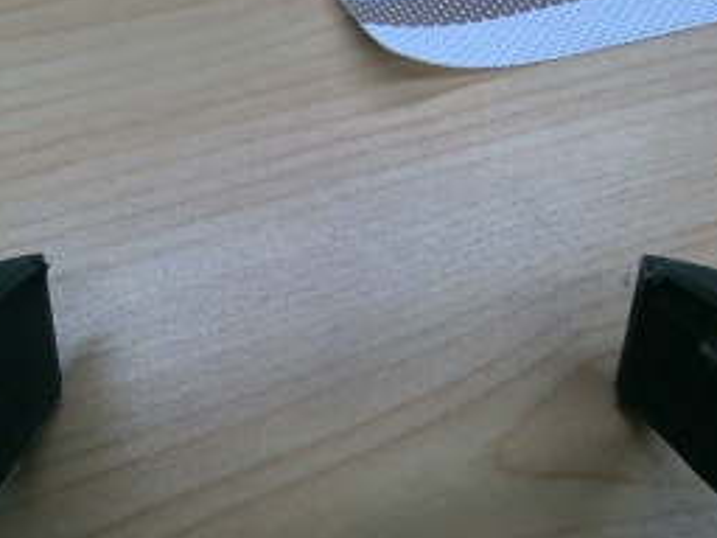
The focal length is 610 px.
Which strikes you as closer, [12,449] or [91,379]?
[12,449]

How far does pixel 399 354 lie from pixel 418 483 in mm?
20

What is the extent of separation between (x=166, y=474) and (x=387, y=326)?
4.3 centimetres

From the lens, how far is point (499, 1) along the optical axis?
14.0 cm

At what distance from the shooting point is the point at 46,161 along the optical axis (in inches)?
4.33

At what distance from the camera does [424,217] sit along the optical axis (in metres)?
0.115

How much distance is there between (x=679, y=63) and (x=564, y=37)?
0.081 feet

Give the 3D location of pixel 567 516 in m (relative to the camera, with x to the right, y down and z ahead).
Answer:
(0.031, 0.037, 0.096)

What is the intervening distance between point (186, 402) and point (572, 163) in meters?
0.086

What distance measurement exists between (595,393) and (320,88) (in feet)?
0.250

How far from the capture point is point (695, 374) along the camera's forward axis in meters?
0.082

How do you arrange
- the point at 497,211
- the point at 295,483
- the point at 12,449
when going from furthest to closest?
the point at 497,211, the point at 295,483, the point at 12,449

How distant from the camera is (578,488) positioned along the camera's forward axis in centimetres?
9.9

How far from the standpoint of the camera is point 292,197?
4.47 inches

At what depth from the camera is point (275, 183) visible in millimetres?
114

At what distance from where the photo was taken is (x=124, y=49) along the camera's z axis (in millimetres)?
123

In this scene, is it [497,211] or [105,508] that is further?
[497,211]

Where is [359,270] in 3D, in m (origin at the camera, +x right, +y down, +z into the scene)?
(0.000, 0.000, 0.109)

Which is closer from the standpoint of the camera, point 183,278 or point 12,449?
point 12,449

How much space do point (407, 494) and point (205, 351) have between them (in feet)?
0.127

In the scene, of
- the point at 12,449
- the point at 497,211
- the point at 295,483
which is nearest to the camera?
the point at 12,449

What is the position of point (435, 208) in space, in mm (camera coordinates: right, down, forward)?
(14, -11, 116)

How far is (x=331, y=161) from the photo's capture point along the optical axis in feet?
0.386
